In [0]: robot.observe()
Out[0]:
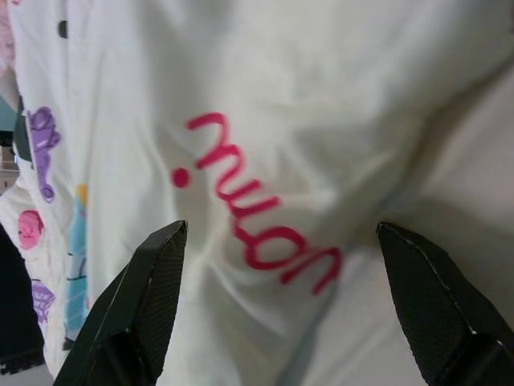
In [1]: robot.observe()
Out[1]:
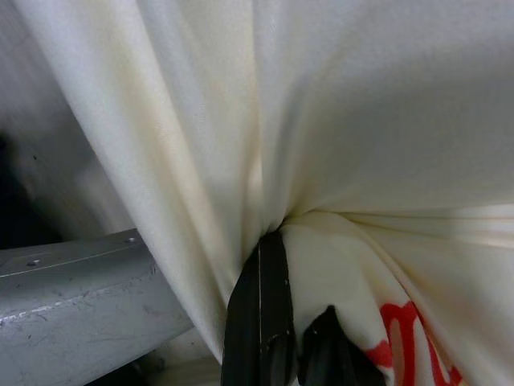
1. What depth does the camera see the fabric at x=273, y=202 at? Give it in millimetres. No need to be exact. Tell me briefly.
The fabric at x=273, y=202 sits about 85 millimeters away.
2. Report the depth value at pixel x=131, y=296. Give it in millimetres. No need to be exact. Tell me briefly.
I'd say 149 millimeters.
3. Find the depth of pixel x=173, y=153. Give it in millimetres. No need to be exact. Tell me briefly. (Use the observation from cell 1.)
77 millimeters or so.
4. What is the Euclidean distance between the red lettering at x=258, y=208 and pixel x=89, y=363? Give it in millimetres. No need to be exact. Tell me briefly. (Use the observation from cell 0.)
60 millimeters or so.
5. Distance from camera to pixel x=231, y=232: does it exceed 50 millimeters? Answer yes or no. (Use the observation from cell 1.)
yes
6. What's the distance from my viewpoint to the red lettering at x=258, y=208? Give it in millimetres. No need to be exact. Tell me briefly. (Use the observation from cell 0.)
105 millimeters from the camera.
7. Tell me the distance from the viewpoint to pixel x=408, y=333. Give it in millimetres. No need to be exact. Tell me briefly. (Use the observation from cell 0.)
91 millimeters or so.
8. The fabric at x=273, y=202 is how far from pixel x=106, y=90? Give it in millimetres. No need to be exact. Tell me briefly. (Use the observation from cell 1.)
Somewhere around 47 millimeters.
